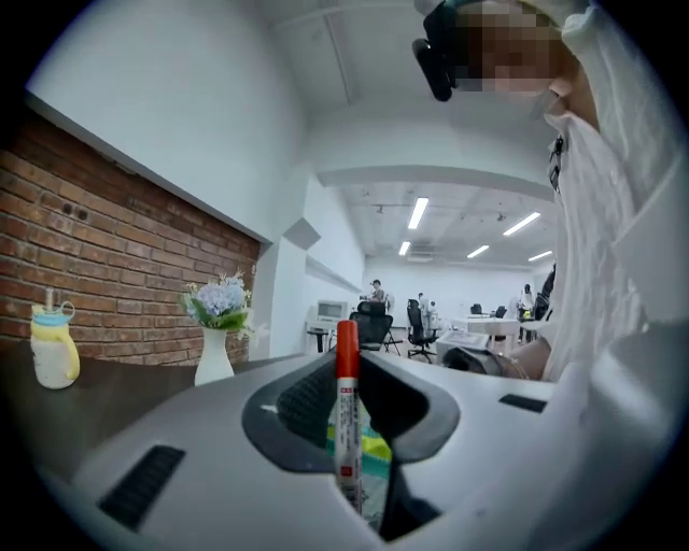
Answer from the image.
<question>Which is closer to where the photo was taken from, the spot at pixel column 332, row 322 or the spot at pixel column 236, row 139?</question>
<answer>The spot at pixel column 236, row 139</answer>
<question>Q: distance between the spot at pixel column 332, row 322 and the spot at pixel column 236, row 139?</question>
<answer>2.07 metres</answer>
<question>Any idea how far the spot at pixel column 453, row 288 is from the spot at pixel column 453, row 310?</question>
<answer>0.71 metres</answer>
